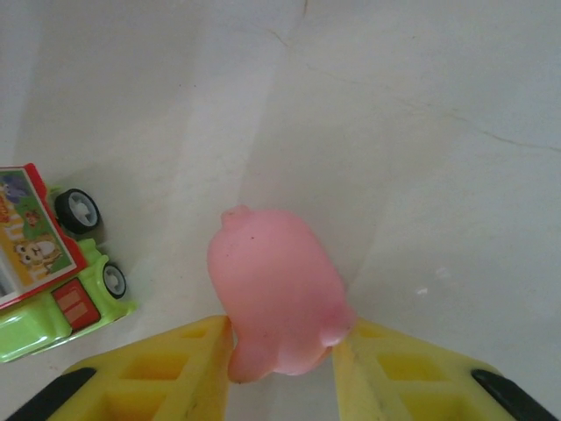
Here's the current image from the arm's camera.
Operator: A sideways reach starts at the pink blob at <276, 285> and ends at the boxy green car at <44, 272>. Which image direction is that, right or left?
Robot: Left
Operator: If I put my fingers on the right side of the boxy green car at <44, 272>, from the camera's view, are they between the boxy green car at <44, 272> and the pink blob at <276, 285>?
Robot: Yes
